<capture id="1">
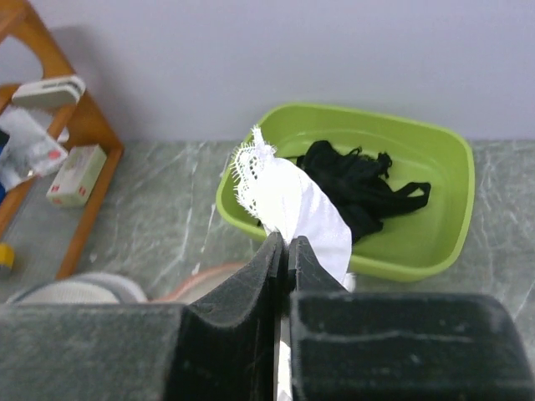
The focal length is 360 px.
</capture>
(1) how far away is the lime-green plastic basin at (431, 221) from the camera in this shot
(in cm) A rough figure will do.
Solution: The lime-green plastic basin at (431, 221) is at a depth of 54 cm.
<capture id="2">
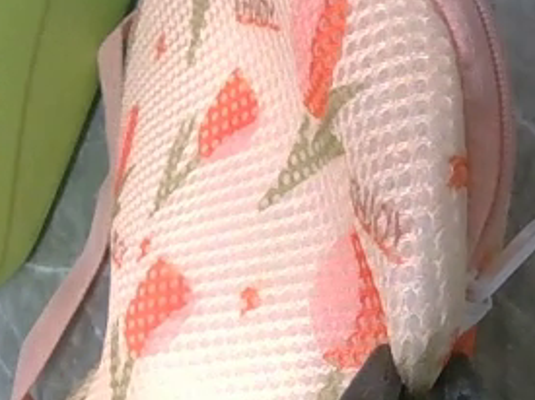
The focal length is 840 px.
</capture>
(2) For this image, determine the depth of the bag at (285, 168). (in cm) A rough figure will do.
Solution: In this image, the depth of the bag at (285, 168) is roughly 17 cm.
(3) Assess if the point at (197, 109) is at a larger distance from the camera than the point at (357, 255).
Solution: yes
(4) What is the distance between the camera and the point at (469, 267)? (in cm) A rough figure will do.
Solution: Seen from the camera, the point at (469, 267) lies at a depth of 12 cm.
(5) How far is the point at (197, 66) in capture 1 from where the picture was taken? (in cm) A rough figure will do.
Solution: The distance from the camera to the point at (197, 66) in capture 1 is 62 cm.
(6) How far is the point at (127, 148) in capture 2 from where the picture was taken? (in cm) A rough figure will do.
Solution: The photo places the point at (127, 148) in capture 2 at a depth of 22 cm.
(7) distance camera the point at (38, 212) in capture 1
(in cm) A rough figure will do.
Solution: Looking through the camera, the point at (38, 212) in capture 1 is about 68 cm away.
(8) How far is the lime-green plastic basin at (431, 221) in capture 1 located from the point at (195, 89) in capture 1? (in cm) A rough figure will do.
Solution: Measured in 3D, the distance from the lime-green plastic basin at (431, 221) in capture 1 to the point at (195, 89) in capture 1 is 47 cm.
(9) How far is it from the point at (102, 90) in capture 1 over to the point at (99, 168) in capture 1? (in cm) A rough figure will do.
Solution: The point at (99, 168) in capture 1 lies at a distance from the point at (102, 90) in capture 1 of about 14 cm.
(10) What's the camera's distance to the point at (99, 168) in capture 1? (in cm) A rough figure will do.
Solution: From where the picture was taken, the point at (99, 168) in capture 1 is about 70 cm away.
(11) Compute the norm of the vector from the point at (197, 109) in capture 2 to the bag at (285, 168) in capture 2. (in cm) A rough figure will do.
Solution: Measured in 3D, the distance from the point at (197, 109) in capture 2 to the bag at (285, 168) in capture 2 is 3 cm.
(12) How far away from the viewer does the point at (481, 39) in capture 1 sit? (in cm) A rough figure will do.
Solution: In camera coordinates, the point at (481, 39) in capture 1 has a depth of 50 cm.
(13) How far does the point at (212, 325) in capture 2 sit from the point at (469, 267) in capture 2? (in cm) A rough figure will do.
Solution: Measured in 3D, the distance from the point at (469, 267) in capture 2 to the point at (212, 325) in capture 2 is 7 cm.
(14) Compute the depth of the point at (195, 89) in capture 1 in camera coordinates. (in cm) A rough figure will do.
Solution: The distance between the lens and the point at (195, 89) in capture 1 is 66 cm.
